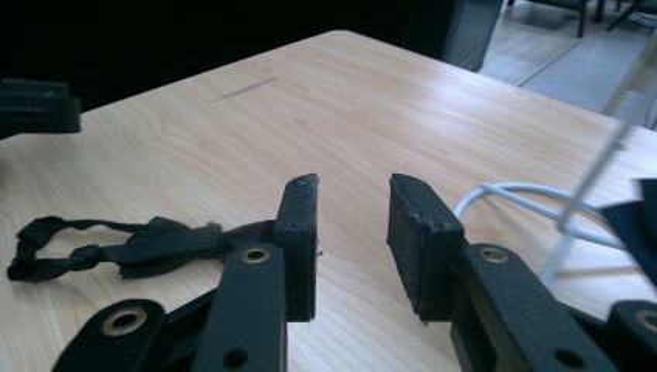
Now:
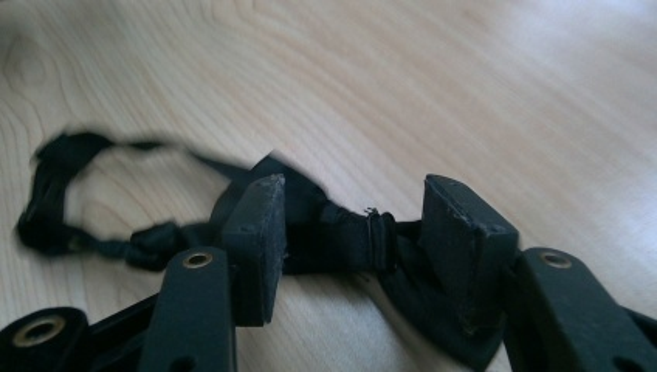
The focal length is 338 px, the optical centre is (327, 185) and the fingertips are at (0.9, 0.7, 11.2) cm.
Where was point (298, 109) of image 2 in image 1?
[185, 188]
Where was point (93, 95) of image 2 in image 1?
[54, 195]
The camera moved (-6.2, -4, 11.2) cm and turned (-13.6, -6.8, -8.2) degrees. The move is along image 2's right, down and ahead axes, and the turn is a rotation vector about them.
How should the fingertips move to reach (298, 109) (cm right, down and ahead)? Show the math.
Same point in image 1: (185, 188)
Lens distortion: small
Without the rotation = (185, 188) rotated by (13.6, 6.8, 8.2) degrees = (233, 91)
Parallax in x = 233 - 298 = -65 px
Pixels from centre = 233 - 327 = -94 px
Depth = (focal length × move right - pixels from centre × move ahead) / parallax = (338 × (-6.2) - (-94) × 11.2) / (-65) = (-2095.6 - (-1052.8)) / (-65) = -1042.8 / (-65) = 16.0 cm
Right of the camera = (x - centre x) × depth / focal length = (298 - 327) × 16.0 / 338 = -1.4 cm
Down from the camera = (y - centre y) × depth / focal length = (109 - 185) × 16.0 / 338 = -3.6 cm
Offset = (right, down, depth) - fingertips = (-1.4, -3.6, 16.0) - (0.9, 0.7, 11.2) = (-2.3, -4.3, 4.8) cm
If I closed now, would that point be between the fingertips? no
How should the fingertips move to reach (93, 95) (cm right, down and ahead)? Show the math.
Same point in image 1: (54, 195)
Lens distortion: small, but the point shifts too little to triangulate reliably
Depth by eye ≈ 15.7 cm
Right of the camera = (x - centre x) × depth / focal length = (93 - 327) × 15.7 / 338 = -10.9 cm
Down from the camera = (y - centre y) × depth / focal length = (95 - 185) × 15.7 / 338 = -4.2 cm
Offset = (right, down, depth) - fingertips = (-10.9, -4.2, 15.7) - (0.9, 0.7, 11.2) = (-11.8, -4.9, 4.5) cm
If I closed now, would that point be between the fingertips? no
